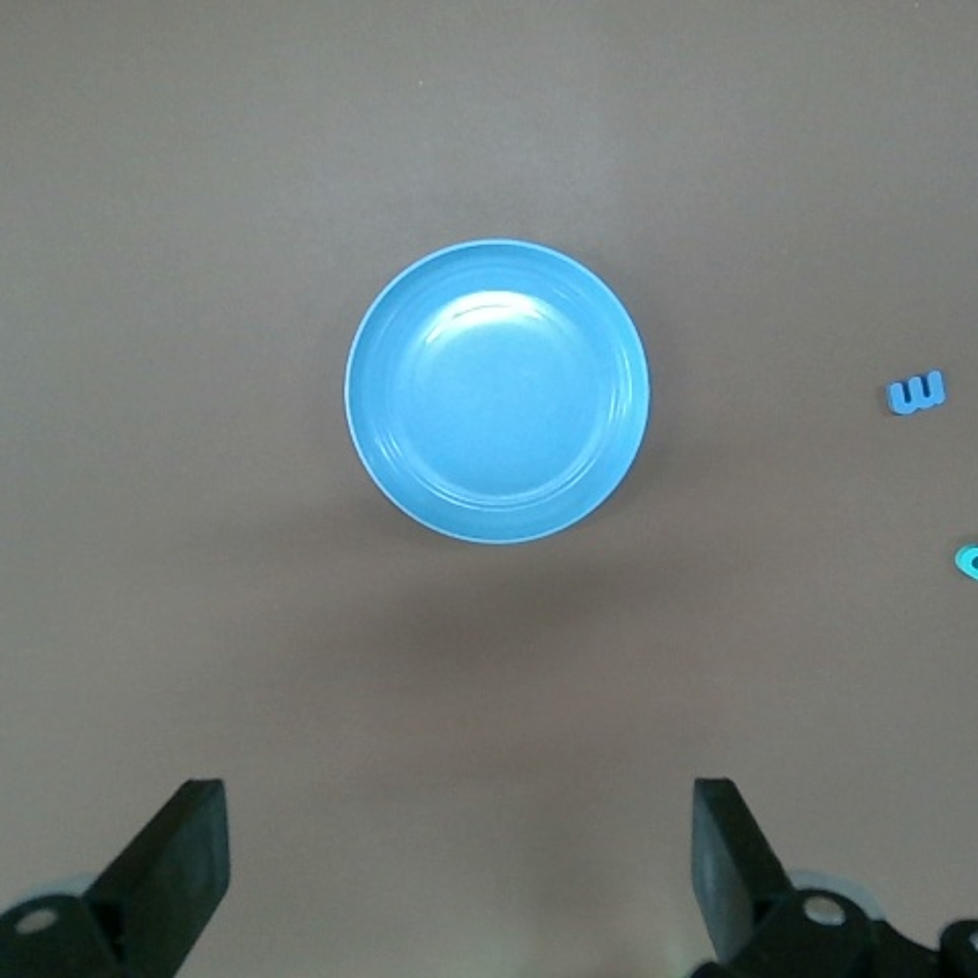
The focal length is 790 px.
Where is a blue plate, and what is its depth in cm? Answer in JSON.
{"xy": [498, 382], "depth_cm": 53.1}
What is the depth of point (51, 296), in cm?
51.5
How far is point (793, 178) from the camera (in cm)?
51.6
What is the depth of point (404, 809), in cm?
60.3
